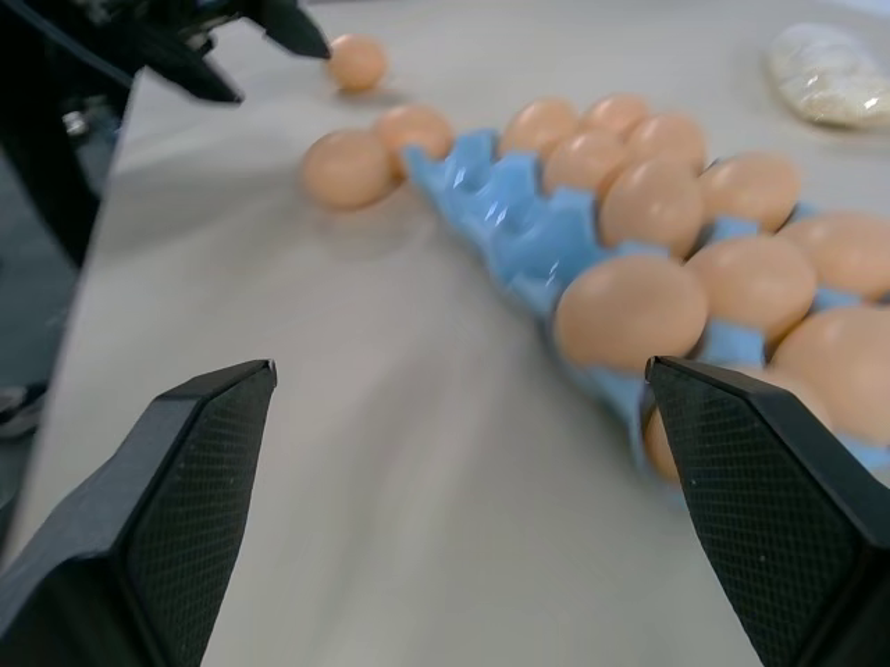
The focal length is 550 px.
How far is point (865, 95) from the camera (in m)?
0.363
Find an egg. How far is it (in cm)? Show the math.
Position in the image: (634, 309)
Edge pixels: (555, 314), (705, 314)
Apparent size = 705 - 555 = 150 px
Actual size ≈ 4.9 cm
Distance from the camera = focal length · actual size / apparent size = 550 · 4.9 / 150 = 18.0 cm
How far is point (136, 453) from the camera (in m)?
0.064
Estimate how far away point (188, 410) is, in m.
0.071
